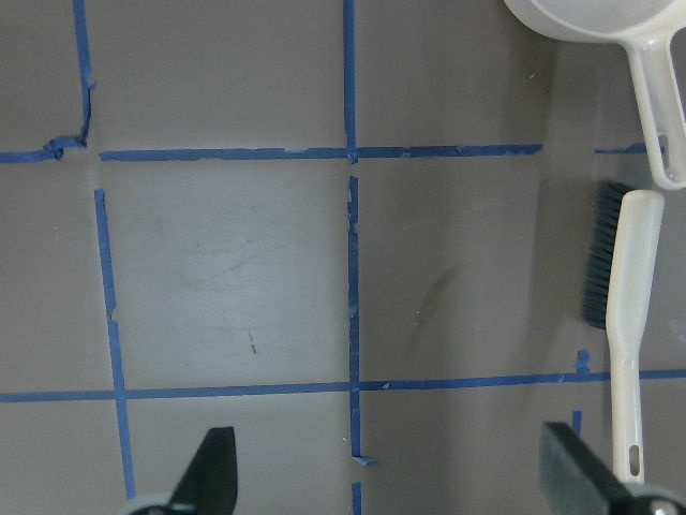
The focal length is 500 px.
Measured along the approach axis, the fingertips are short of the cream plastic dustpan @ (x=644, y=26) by 29.7 centimetres.
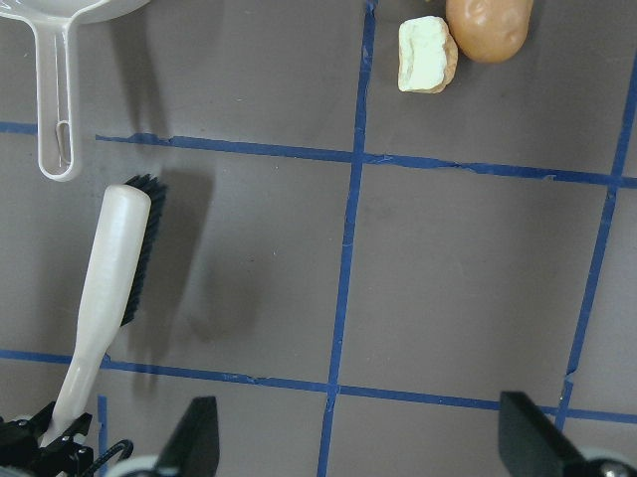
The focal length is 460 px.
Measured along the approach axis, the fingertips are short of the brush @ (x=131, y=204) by 24.7 centimetres.
